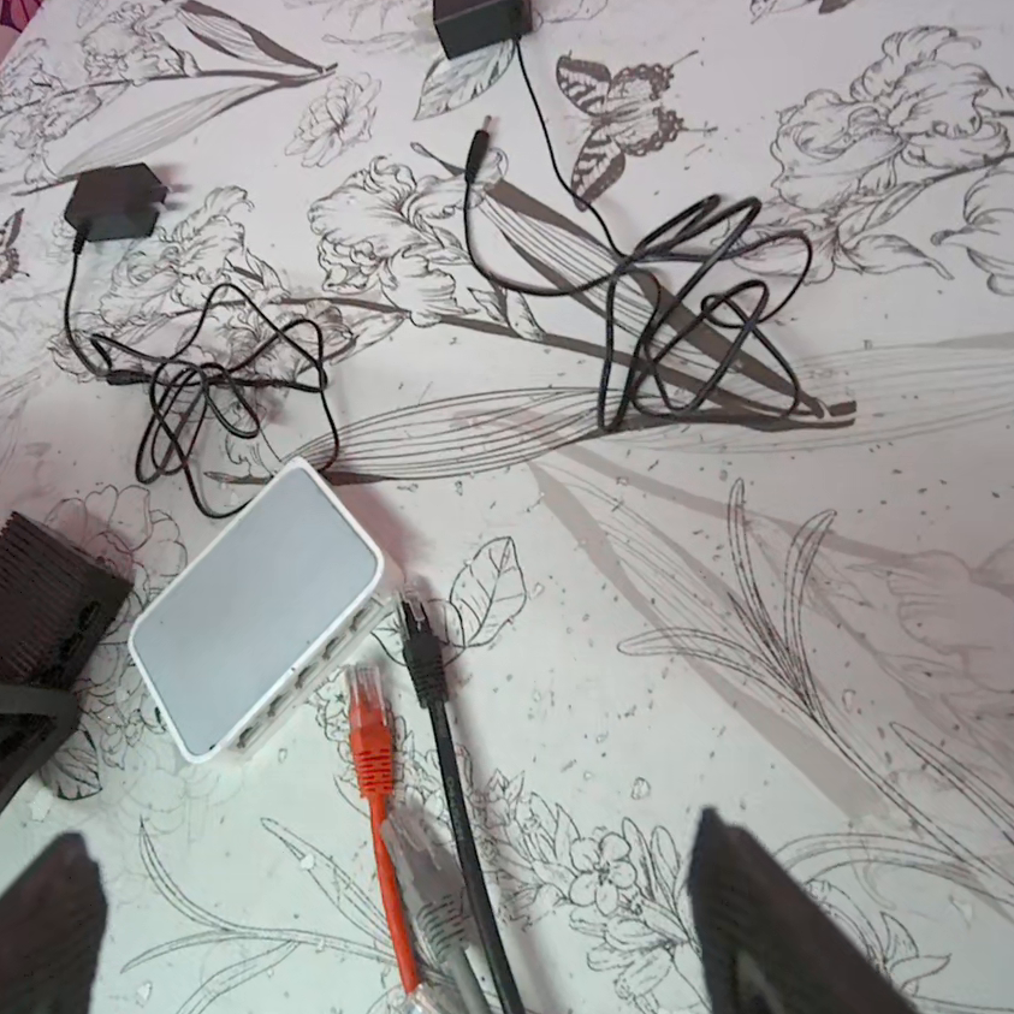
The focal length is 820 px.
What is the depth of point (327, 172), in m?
0.452
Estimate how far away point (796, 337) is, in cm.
30.9
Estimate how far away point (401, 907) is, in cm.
26.9
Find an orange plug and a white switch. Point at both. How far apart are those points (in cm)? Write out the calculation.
Orange plug: at (372, 724), depth ≈ 29.5 cm
White switch: at (259, 608), depth ≈ 32.1 cm
Offset across the image ≈ 5.6 cm
Depth offset = 32.1 - 29.5 = 2.6 cm
Straight-line distance = sqrt(offset across the image^2 + depth offset^2) = sqrt(5.6^2 + 2.6^2) = 6.2 cm
